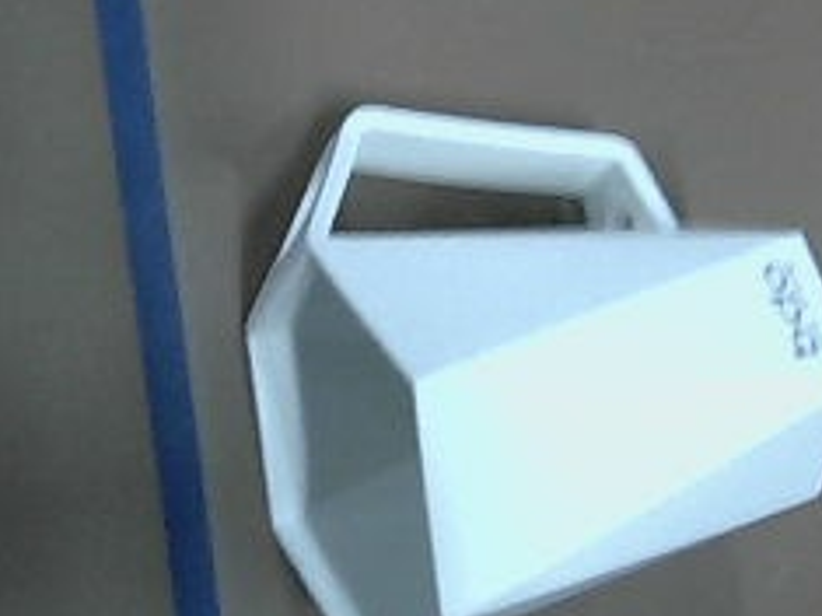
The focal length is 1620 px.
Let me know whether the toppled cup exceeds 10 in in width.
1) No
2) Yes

1

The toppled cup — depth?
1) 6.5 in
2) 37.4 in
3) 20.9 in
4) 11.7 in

4

